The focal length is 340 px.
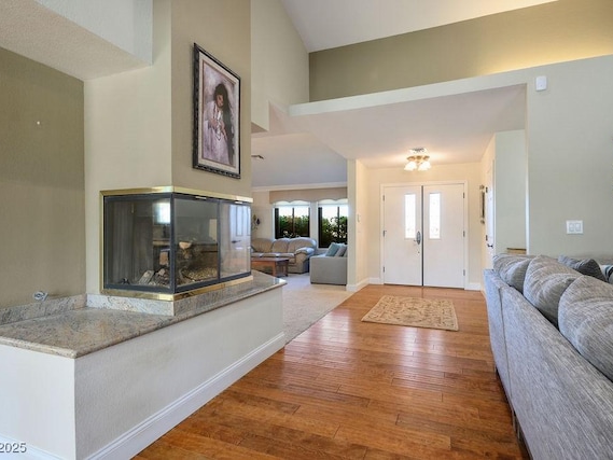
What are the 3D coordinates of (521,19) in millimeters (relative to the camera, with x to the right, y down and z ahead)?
(2229, -2172, 3462)

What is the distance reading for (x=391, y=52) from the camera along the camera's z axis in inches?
160

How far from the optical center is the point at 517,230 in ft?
13.1

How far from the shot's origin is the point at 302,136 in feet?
20.8

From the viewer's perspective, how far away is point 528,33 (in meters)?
3.44

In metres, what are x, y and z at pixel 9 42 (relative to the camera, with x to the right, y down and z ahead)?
(-1.51, -0.95, 1.72)

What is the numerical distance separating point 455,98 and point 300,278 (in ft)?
16.8

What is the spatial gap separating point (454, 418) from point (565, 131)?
243 centimetres

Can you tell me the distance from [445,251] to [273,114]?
4016 millimetres

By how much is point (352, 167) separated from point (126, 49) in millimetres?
4217

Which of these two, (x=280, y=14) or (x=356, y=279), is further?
(x=356, y=279)

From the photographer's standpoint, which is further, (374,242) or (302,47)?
(374,242)

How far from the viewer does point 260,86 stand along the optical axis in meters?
3.18

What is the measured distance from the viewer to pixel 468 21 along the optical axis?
3.71m

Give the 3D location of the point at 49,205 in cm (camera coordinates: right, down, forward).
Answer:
(-149, -14, 196)

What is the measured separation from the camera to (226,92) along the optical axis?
8.24 feet

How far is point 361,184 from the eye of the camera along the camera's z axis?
19.6ft

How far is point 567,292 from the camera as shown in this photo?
3.92 feet

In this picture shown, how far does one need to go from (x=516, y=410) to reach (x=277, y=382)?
1449 mm

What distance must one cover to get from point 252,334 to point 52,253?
1.42 meters

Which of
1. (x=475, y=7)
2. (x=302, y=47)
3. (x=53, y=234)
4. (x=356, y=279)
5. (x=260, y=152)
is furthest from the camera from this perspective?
(x=260, y=152)

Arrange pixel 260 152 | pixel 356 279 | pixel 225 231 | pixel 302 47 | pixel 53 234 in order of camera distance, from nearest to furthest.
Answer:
pixel 53 234
pixel 225 231
pixel 302 47
pixel 356 279
pixel 260 152
